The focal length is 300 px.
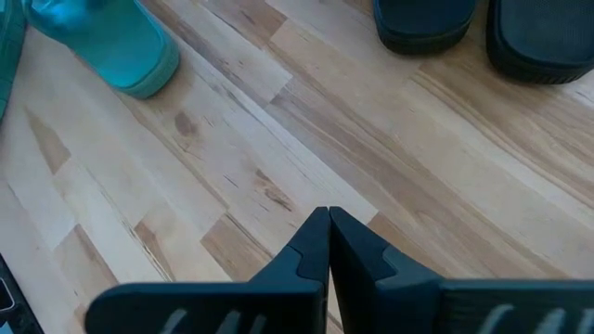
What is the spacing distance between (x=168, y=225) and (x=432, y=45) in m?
0.288

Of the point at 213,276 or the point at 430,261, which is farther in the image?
the point at 213,276

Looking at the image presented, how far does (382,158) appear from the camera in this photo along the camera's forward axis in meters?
0.255

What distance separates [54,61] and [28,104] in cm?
6.2

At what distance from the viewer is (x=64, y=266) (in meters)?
0.310

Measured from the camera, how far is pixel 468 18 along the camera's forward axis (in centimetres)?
23.0

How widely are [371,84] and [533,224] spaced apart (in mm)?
167

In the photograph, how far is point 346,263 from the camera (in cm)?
7.8

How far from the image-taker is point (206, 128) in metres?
0.303

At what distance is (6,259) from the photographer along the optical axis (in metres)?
0.330

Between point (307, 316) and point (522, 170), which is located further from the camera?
point (522, 170)

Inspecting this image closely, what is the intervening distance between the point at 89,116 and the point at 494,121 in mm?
415

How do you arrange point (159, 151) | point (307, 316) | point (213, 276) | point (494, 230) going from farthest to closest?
point (159, 151) → point (213, 276) → point (494, 230) → point (307, 316)

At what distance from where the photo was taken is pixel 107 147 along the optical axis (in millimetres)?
329

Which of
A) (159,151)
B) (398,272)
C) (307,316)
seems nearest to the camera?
(307,316)

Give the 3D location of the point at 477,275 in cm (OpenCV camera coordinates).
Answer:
(13.0, 8.0, 22.1)

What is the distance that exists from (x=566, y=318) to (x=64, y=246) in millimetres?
403

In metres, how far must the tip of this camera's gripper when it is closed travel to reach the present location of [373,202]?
0.149

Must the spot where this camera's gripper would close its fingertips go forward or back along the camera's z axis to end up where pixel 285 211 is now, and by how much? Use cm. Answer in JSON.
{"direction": "forward", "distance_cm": 15.7}

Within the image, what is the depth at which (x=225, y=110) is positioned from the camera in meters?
0.302

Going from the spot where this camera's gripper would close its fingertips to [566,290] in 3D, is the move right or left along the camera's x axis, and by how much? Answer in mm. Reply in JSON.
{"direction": "right", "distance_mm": 20}

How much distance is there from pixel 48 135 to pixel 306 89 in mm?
316

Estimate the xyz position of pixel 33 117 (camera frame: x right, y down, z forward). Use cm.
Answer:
(-33.0, -6.2, 36.6)

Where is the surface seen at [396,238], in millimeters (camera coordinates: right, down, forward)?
(75, 57, 240)

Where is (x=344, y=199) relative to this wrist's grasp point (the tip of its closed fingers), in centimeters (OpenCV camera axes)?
(2.6, 0.9, 14.7)

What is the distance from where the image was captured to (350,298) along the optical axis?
0.249 ft

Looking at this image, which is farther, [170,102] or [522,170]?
[170,102]
